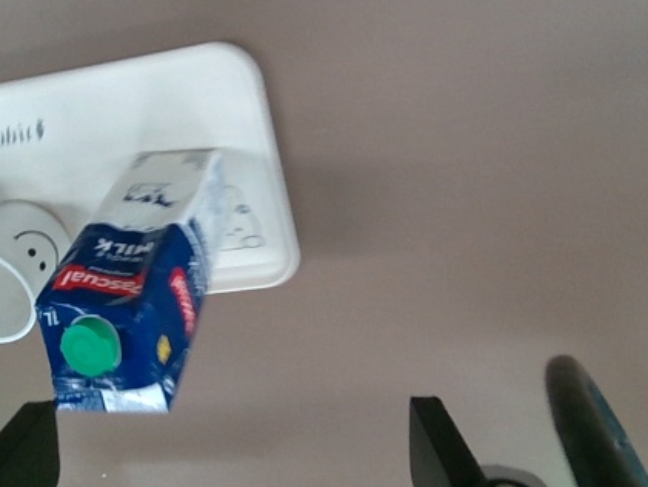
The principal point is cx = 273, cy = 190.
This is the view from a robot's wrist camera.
With the camera at the origin and axes x right, y down, z forward, what are the coordinates of the milk in inches?

[-2.8, 2.2, 12.7]

